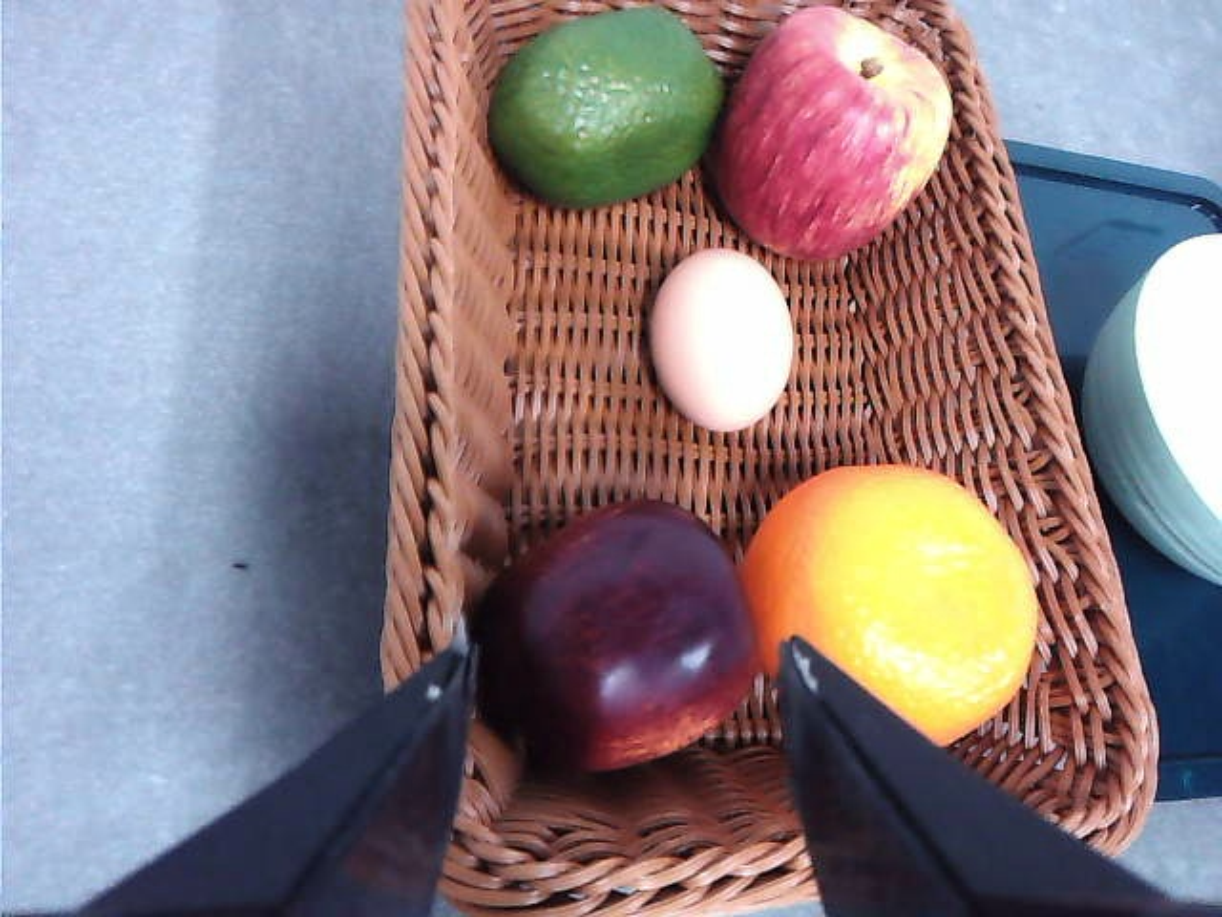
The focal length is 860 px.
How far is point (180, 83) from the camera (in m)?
0.287
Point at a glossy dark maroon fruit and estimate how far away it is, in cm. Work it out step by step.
Position in the image: (617, 640)
Endpoints: (570, 523), (648, 759)
Apparent size = √((648 - 570)² + (759 - 523)²) = 249 px
Real size ≈ 5.7 cm
Distance = focal length × real size / apparent size = 860 × 5.7 / 249 = 19.7 cm
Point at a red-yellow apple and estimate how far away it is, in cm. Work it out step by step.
Position in the image: (837, 113)
Endpoints: (736, 88), (917, 191)
Apparent size = √((917 - 736)² + (191 - 88)²) = 208 px
Real size ≈ 6.7 cm
Distance = focal length × real size / apparent size = 860 × 6.7 / 208 = 27.7 cm
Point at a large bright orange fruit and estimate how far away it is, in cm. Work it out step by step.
Position in the image: (884, 564)
Endpoints: (759, 531), (1031, 648)
Apparent size = √((1031 - 759)² + (648 - 531)²) = 296 px
Real size ≈ 7.4 cm
Distance = focal length × real size / apparent size = 860 × 7.4 / 296 = 21.5 cm
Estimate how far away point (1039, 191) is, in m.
0.389
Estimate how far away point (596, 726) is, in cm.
19.1
